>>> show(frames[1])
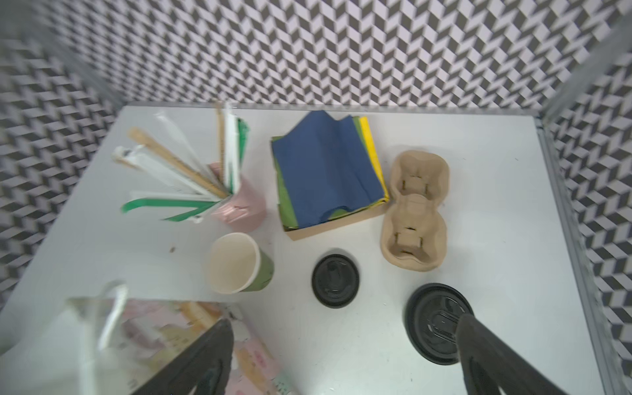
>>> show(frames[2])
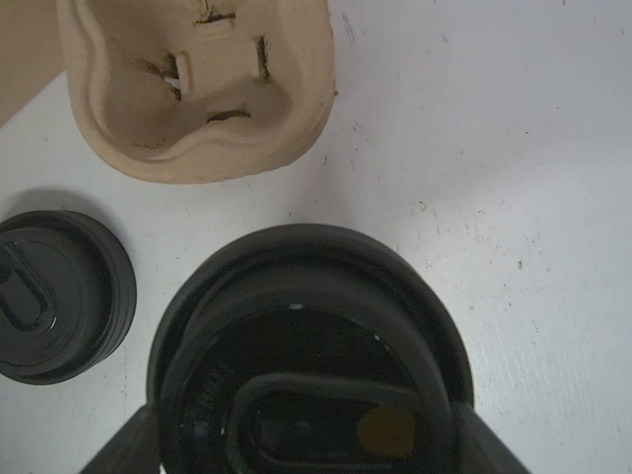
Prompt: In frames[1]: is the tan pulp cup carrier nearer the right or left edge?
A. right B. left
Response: A. right

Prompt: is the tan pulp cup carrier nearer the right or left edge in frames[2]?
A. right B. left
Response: B. left

